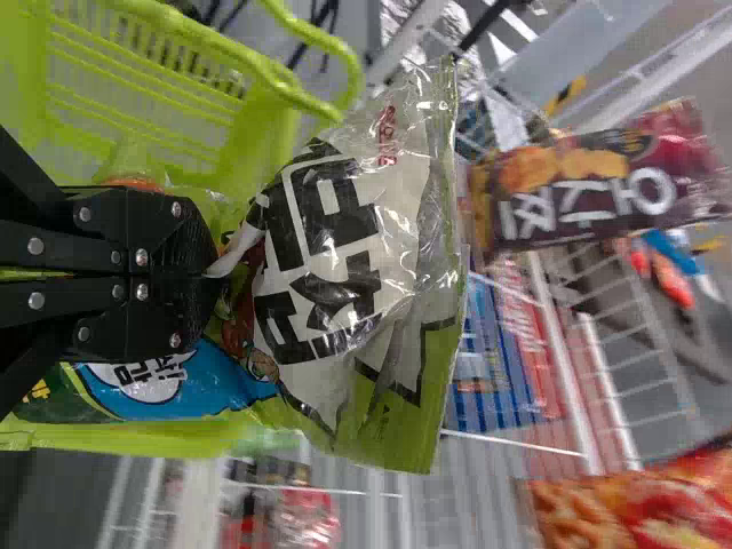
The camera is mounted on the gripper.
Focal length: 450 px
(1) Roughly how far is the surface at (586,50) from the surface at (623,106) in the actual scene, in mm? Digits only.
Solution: 1953
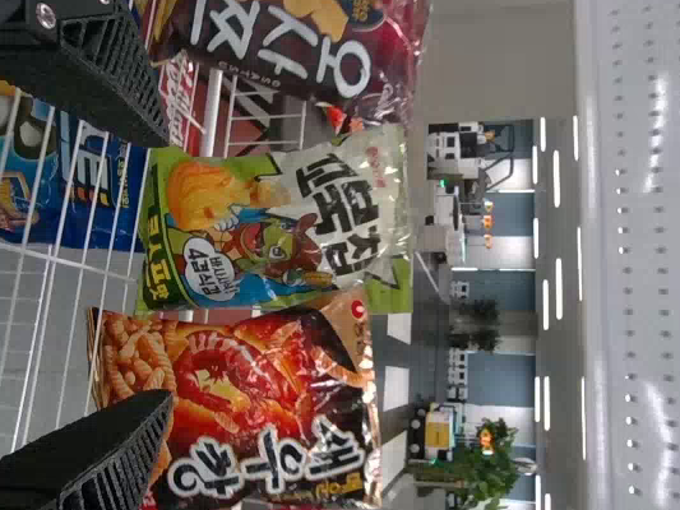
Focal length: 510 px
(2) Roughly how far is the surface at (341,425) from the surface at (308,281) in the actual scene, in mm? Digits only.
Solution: 112
